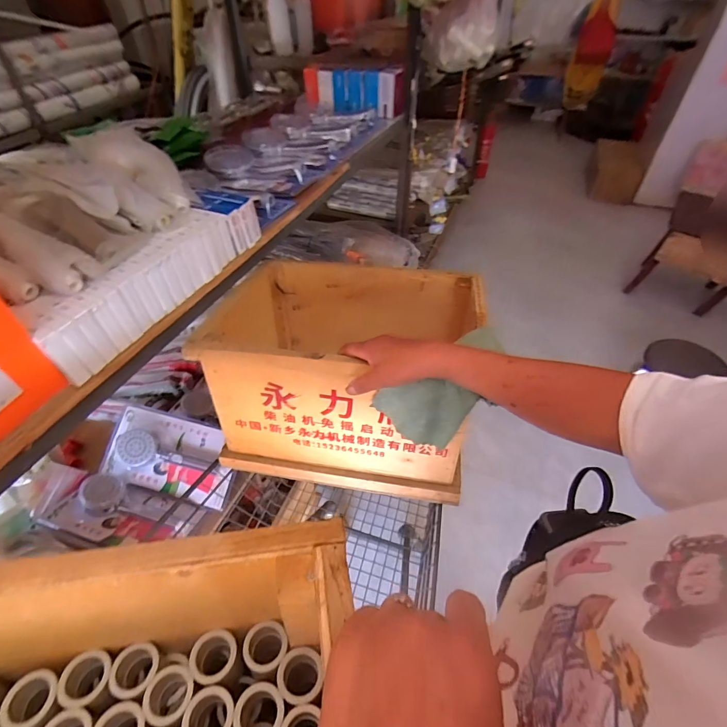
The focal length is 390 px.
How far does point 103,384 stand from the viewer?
47.9cm

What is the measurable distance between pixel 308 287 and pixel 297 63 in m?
1.26

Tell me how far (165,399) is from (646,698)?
1.09 m

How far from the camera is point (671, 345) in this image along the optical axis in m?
1.69

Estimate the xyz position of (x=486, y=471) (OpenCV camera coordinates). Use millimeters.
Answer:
(467, 414, 1482)

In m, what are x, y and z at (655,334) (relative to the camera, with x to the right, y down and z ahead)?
(1.581, -0.151, 2.154)

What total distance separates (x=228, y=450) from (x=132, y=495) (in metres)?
0.35

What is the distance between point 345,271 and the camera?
2.397 ft

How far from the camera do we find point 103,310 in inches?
17.95

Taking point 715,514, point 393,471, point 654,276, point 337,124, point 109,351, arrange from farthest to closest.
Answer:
point 654,276
point 337,124
point 393,471
point 109,351
point 715,514

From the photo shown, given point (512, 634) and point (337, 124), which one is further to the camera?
point (337, 124)

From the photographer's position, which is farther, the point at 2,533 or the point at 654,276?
the point at 654,276

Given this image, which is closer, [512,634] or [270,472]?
[512,634]

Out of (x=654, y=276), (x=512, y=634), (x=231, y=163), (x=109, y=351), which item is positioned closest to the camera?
(x=512, y=634)

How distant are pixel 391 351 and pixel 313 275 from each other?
360mm

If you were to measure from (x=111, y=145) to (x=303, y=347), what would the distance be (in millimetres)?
475

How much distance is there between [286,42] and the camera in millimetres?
1513

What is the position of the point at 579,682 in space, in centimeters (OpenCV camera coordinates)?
(12.3, 18.2, 21.9)

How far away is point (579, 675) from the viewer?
0.726ft

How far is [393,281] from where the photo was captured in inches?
28.64

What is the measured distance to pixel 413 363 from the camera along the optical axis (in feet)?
1.43

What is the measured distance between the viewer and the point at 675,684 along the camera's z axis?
0.17 m

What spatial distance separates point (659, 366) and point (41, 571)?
1.98 m
